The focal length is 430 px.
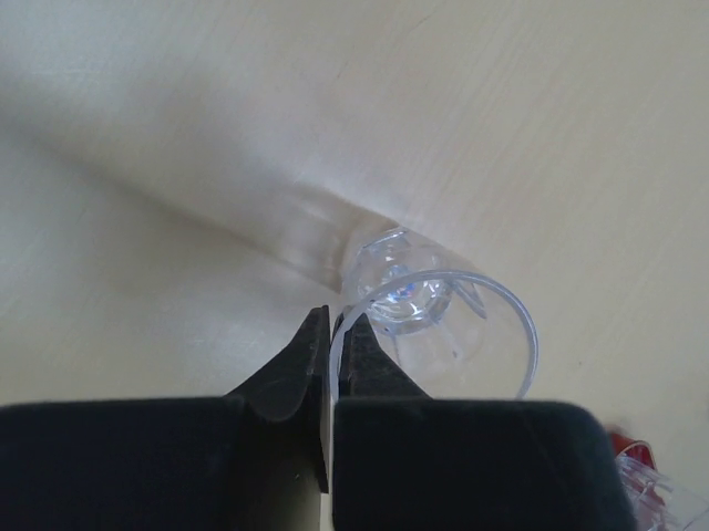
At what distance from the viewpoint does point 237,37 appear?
146 millimetres

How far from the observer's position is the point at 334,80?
16.4 centimetres

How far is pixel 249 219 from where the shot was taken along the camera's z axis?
0.167 metres

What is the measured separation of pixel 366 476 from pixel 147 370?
0.162 m

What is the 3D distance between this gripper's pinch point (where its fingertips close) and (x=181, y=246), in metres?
0.065

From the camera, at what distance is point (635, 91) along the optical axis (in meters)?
0.233

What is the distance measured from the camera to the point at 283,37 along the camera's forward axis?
15.2 centimetres

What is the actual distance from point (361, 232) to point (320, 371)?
0.332 feet

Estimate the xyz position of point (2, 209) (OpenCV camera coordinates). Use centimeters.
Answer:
(-11.0, -1.9, 13.4)

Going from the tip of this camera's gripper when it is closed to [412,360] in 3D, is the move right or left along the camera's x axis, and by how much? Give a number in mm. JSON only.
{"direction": "right", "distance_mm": 34}

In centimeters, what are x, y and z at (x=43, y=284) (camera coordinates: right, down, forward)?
(-10.6, 0.4, 14.4)

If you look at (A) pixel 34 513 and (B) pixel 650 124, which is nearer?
(A) pixel 34 513

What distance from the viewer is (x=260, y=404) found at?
0.236ft

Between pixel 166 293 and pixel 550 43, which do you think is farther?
pixel 550 43

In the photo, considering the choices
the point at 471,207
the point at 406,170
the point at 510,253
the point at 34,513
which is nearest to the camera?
the point at 34,513

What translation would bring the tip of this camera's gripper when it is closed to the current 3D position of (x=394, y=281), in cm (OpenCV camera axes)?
(2.3, -1.2, 4.7)

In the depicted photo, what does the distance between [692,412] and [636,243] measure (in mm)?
223

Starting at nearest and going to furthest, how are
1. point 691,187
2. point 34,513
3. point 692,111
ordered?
point 34,513 < point 692,111 < point 691,187

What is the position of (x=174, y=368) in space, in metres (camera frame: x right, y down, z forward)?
(-0.073, 0.039, 0.172)

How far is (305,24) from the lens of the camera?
0.154 metres

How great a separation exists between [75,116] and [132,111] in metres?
0.016

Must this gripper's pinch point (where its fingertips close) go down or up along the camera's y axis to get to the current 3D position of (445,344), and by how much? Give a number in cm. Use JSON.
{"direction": "down", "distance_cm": 2.2}

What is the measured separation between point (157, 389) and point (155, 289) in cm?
4.3

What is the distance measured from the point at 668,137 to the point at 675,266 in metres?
0.097

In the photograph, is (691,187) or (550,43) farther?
(691,187)

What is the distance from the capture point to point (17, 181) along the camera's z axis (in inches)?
5.23

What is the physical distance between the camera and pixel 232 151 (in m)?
0.157
